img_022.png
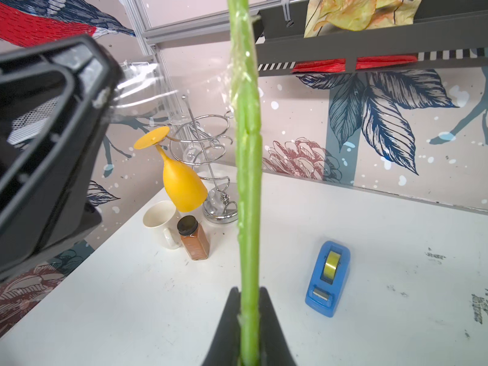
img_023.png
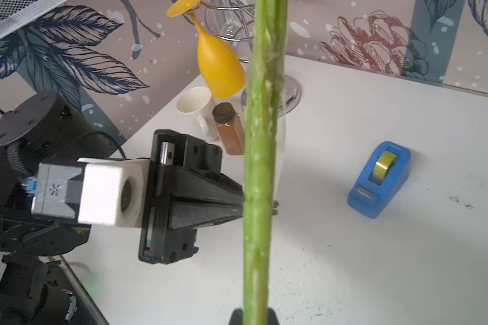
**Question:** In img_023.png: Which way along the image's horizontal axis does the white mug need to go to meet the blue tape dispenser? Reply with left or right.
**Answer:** Right.

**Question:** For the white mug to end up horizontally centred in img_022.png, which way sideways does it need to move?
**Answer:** Right.

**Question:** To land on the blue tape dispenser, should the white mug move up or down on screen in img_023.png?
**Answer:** Down.

